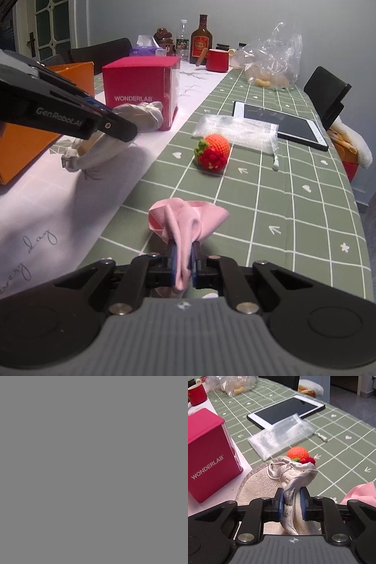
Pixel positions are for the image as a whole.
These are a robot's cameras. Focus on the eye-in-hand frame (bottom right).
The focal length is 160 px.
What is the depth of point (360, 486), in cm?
21.4
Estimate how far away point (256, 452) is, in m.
0.357
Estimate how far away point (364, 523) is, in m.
0.066
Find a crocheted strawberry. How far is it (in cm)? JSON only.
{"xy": [301, 455], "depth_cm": 28.4}
